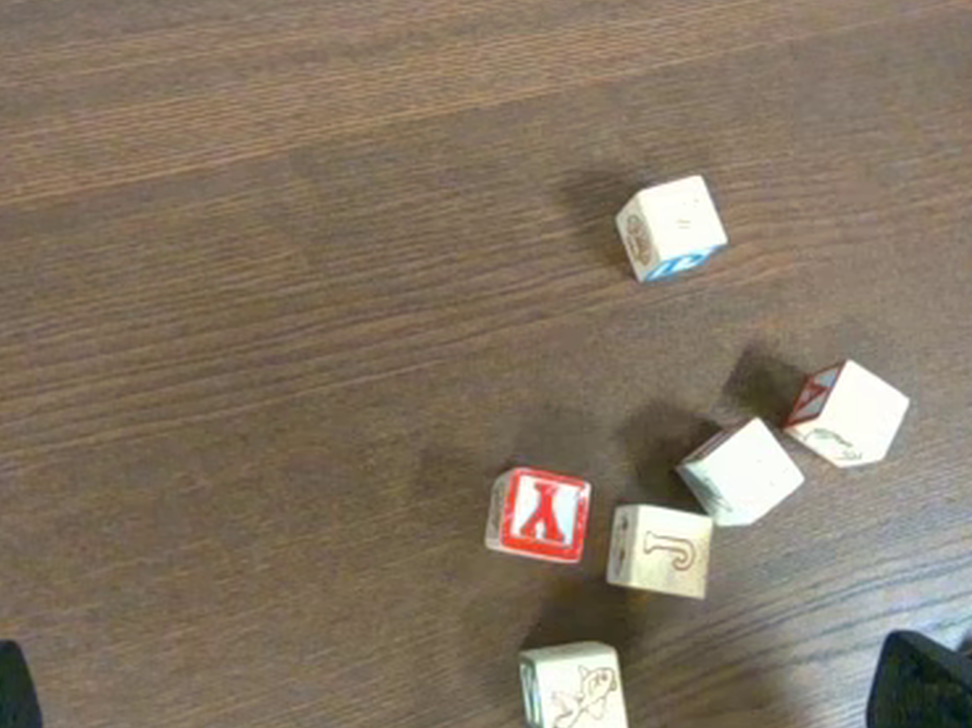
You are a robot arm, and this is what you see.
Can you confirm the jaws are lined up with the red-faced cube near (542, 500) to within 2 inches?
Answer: no
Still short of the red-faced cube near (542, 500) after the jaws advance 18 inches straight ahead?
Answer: no
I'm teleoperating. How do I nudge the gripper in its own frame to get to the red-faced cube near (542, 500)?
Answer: right by 1.2 inches, down by 4.1 inches, forward by 7.5 inches
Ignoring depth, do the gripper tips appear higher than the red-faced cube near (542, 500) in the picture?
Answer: no
